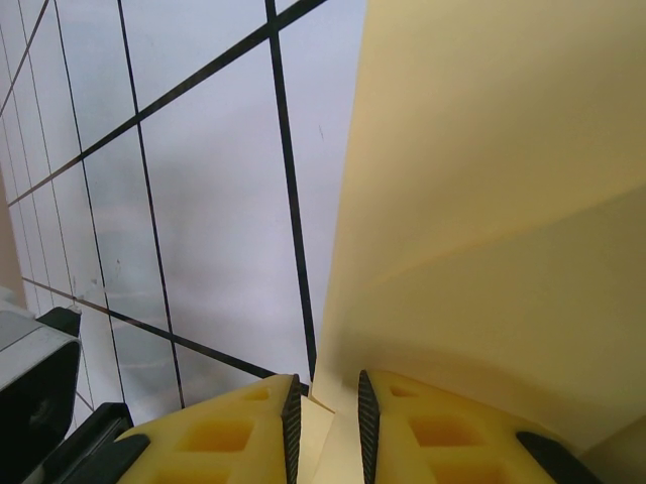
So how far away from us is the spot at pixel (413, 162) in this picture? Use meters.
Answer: ~0.08 m
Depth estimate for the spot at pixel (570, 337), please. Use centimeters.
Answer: ~6 cm
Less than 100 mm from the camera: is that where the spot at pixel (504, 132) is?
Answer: Yes
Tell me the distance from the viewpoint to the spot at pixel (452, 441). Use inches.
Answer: ~3 in
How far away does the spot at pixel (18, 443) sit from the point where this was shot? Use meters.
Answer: ~0.11 m
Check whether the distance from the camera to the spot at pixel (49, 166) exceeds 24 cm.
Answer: Yes
